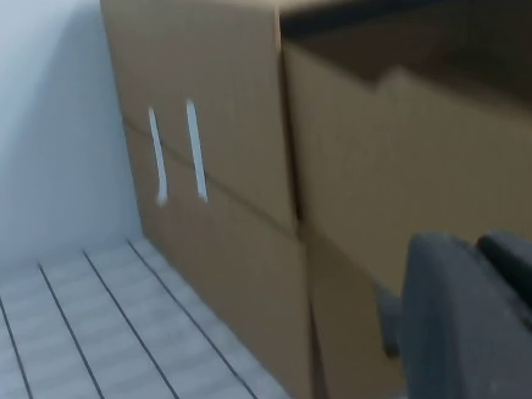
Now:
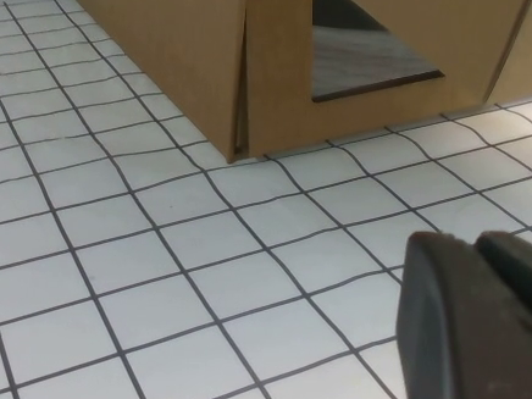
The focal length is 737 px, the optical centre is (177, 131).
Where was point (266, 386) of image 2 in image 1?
out of view
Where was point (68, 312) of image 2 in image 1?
out of view
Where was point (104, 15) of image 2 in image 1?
[176, 261]
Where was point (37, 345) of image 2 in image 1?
out of view
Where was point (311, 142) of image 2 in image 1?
[393, 394]
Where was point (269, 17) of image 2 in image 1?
[331, 293]
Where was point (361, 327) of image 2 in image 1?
out of view
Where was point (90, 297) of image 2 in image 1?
out of view
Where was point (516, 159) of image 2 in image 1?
out of view
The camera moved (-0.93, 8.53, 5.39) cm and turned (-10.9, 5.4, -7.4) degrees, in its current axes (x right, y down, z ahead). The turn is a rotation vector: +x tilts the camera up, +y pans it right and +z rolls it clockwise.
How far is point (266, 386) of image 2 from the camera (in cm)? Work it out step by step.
Same point in image 1: out of view, so can't triangulate
Estimated depth ~ 31.5 cm
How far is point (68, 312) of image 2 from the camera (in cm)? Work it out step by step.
Same point in image 1: out of view, so can't triangulate
Estimated depth ~ 34.8 cm
